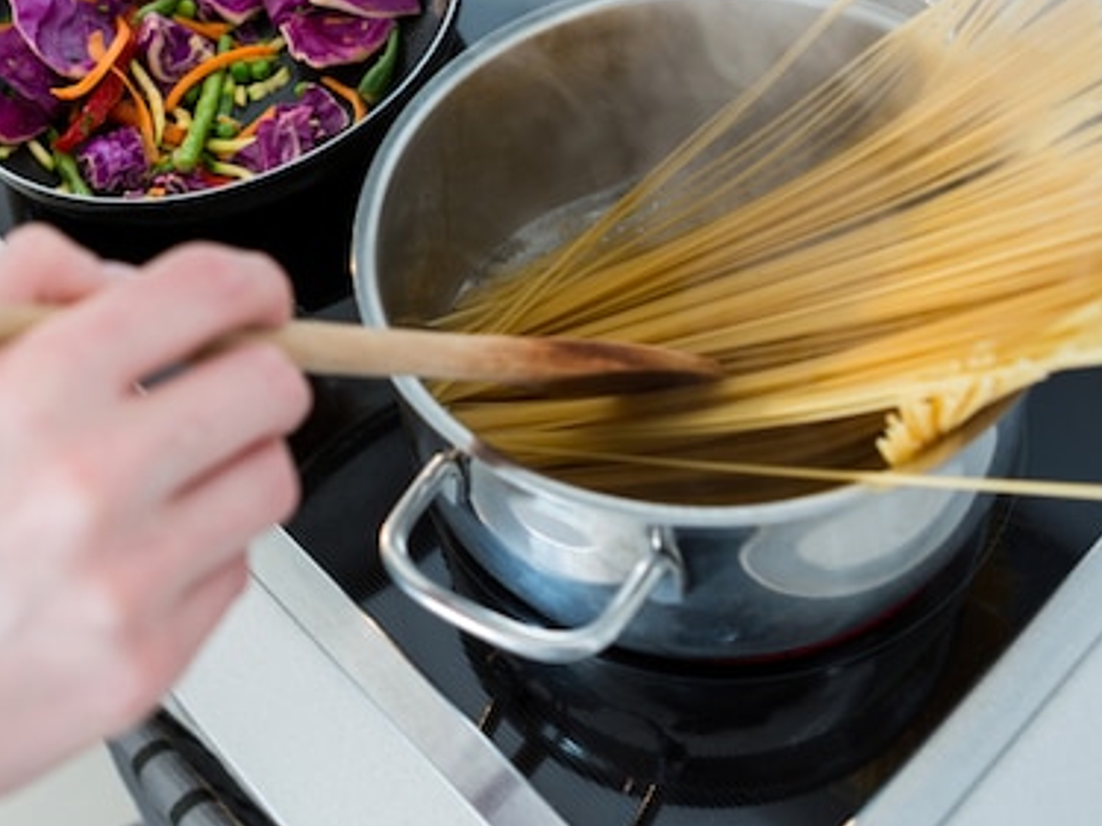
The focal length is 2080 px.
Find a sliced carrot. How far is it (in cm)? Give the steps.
Location: (215, 66)
Edge pixels: (166, 95), (268, 42)
Span in the image = √((268 - 166)² + (95 - 42)²) = 115 px
Actual span ≈ 5.2 cm
Distance = focal length × actual span / span in the image = 2080 × 5.2 / 115 = 94.1 cm
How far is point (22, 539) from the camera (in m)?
0.550
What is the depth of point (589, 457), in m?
0.738
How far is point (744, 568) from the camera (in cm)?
66.0
